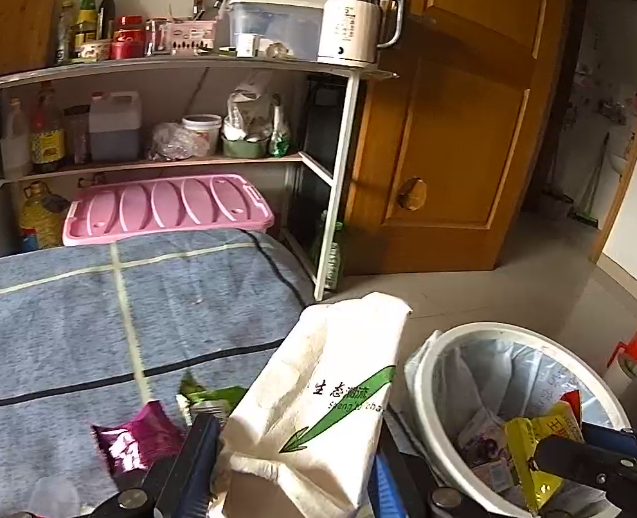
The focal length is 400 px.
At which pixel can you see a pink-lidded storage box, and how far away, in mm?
(168, 206), 984 mm

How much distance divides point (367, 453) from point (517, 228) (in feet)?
8.385

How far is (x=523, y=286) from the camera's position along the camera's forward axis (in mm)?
1641

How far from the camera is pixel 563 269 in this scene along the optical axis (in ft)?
6.326

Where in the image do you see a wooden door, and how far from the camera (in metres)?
(469, 64), 1.138 metres

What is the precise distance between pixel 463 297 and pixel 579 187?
2489 mm

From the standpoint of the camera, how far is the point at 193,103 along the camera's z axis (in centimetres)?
122.8

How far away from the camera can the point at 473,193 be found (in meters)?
1.428

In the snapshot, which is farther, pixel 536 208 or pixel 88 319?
pixel 536 208

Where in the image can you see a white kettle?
[352, 22]

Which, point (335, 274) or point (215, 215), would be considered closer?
point (215, 215)

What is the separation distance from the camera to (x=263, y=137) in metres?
1.216

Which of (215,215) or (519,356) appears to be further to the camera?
(215,215)

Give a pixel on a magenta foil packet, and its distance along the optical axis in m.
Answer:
(136,441), 0.180 m

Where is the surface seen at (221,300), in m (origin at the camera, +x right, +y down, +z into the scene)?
(-0.090, 0.037, 0.359)

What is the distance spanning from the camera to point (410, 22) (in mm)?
1010

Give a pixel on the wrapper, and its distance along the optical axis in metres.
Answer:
(528,446), 0.155 metres

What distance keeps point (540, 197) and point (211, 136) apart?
8.441 ft

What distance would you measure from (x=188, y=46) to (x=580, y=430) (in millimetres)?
1267

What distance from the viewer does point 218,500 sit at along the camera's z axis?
0.096 m

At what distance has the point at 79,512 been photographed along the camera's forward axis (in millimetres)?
161

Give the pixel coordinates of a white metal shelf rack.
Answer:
(340, 177)

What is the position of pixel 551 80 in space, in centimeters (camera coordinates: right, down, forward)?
(92.2, -74.0, 125.6)
